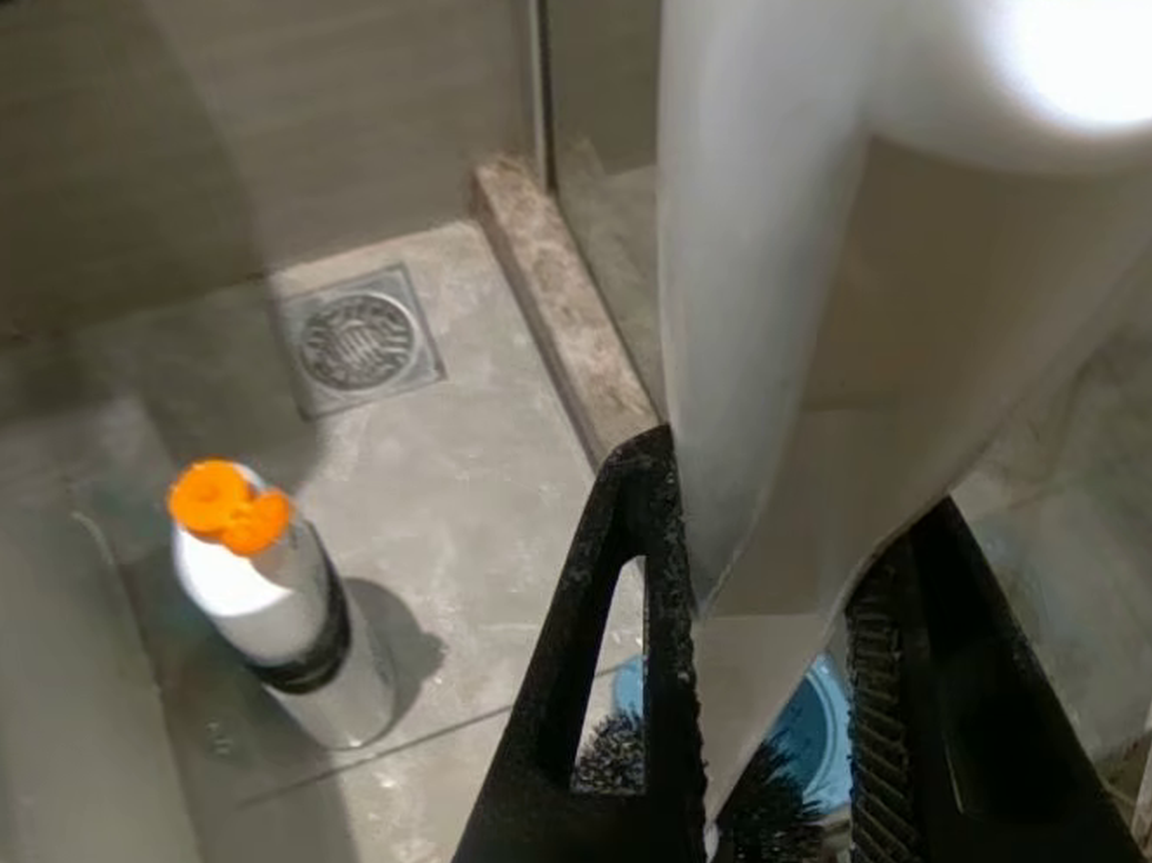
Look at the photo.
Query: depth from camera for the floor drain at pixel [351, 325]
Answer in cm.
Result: About 79.2 centimetres
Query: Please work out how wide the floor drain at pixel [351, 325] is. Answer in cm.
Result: About 9.5 centimetres
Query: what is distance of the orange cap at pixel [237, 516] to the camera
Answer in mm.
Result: About 440 millimetres
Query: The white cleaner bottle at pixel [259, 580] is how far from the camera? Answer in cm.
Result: About 46.4 centimetres
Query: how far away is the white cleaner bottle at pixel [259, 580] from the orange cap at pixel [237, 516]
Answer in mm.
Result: About 36 millimetres
